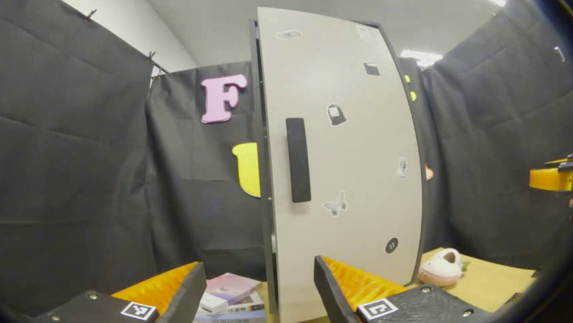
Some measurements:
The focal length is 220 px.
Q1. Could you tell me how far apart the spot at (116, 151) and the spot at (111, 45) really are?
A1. about 64.3 centimetres

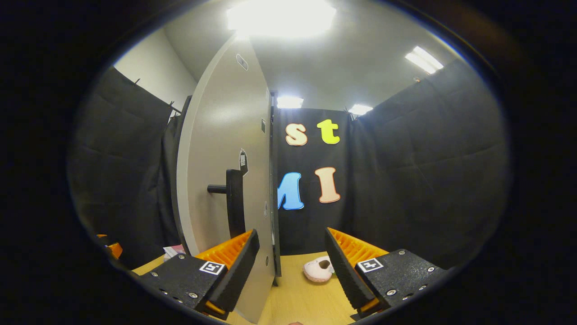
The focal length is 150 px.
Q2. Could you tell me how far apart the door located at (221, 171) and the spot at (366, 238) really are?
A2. about 98.2 centimetres

